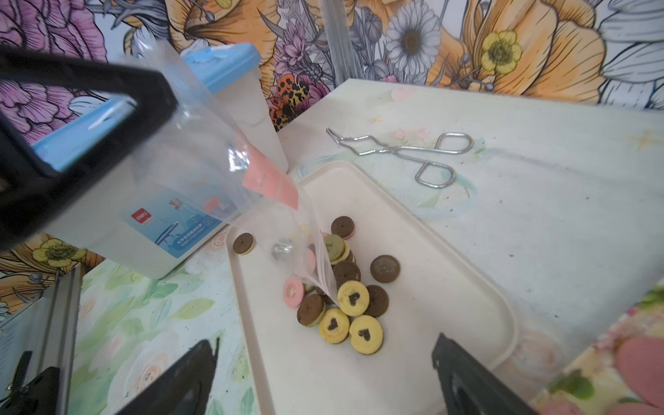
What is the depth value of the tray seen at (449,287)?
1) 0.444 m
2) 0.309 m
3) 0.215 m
3

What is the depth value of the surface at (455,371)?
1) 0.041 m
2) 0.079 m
2

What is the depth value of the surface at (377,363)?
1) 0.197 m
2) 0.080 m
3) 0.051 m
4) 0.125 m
1

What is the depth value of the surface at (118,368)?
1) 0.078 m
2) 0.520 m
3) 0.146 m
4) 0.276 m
4

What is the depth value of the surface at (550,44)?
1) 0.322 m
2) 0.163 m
1

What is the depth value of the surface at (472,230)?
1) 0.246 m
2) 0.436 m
1

